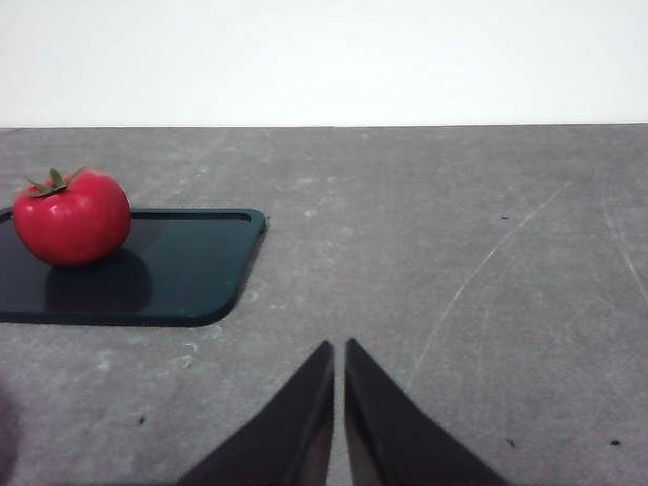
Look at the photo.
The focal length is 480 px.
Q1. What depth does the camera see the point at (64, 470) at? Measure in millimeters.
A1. ~240 mm

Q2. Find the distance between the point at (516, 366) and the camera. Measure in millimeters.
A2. ~286 mm

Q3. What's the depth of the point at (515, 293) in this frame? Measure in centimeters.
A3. ~34.7 cm

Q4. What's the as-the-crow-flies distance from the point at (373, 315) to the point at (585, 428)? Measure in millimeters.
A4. ~141 mm

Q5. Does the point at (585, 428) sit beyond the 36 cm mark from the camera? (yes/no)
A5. no

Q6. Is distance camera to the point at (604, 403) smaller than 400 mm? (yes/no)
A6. yes

